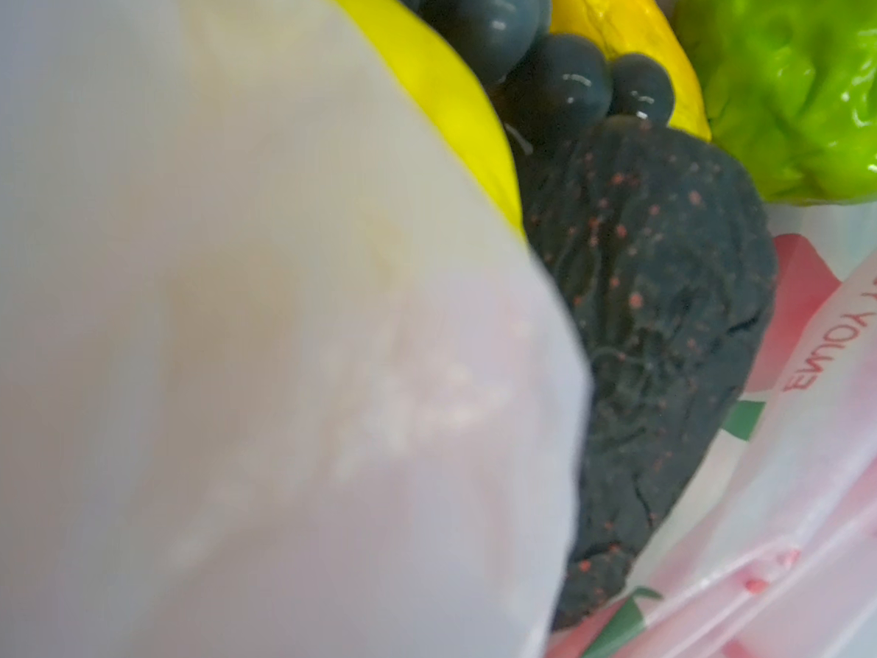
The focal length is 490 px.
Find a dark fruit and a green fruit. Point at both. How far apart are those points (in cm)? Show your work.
Dark fruit: pixel (642, 85), depth ≈ 10.3 cm
Green fruit: pixel (853, 63), depth ≈ 11.2 cm
Difference across the image ≈ 5.3 cm
Depth difference = 11.2 − 10.3 = 0.9 cm
Total distance = √(difference across the image² + depth difference²) = √(5.3² + 0.9²) = 5.4 cm
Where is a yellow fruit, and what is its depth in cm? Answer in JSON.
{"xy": [603, 2], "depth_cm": 10.9}
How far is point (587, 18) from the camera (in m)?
0.108
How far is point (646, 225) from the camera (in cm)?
8.9
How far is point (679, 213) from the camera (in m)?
0.090
